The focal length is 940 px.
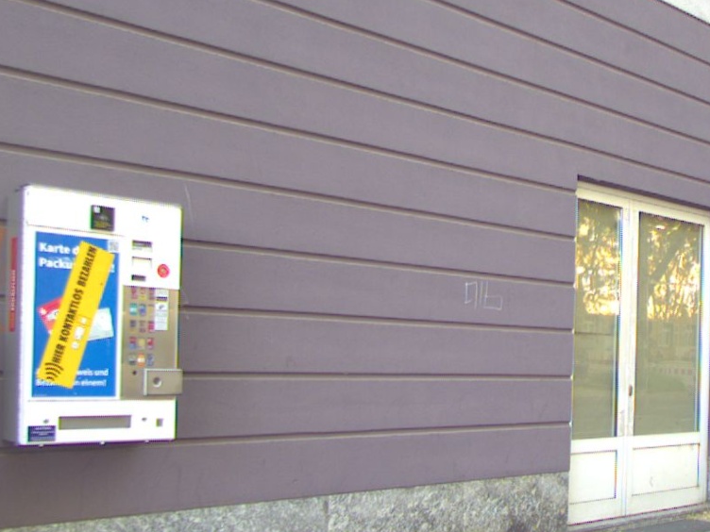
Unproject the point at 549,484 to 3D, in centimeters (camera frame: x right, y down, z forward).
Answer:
(133, 143, 618)

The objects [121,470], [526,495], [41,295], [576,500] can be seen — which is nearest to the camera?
[41,295]

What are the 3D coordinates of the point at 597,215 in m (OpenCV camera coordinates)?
(1.81, -0.36, 6.87)

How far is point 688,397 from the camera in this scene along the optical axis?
24.6 feet

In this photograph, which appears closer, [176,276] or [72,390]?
[72,390]

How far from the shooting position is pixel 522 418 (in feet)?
19.8

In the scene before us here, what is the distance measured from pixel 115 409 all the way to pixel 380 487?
1755 millimetres

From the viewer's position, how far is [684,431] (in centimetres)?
737

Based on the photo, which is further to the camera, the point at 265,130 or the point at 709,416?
the point at 709,416

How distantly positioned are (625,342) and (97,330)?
13.9 feet

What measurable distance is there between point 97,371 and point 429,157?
2424mm

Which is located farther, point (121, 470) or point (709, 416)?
point (709, 416)

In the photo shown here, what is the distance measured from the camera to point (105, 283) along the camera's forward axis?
417 centimetres

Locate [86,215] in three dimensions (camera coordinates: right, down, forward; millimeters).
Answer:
(-1114, -193, 4147)

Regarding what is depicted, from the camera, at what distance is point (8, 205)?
13.8 feet

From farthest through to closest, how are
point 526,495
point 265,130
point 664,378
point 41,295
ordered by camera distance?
point 664,378 > point 526,495 > point 265,130 > point 41,295

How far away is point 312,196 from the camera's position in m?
5.17

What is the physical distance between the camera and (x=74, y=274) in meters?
4.08

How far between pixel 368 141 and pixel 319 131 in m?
0.34

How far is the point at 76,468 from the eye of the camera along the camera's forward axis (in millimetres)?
4305

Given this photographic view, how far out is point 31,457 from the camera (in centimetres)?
419

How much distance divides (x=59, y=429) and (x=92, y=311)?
494 mm

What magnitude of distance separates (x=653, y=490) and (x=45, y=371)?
4913mm
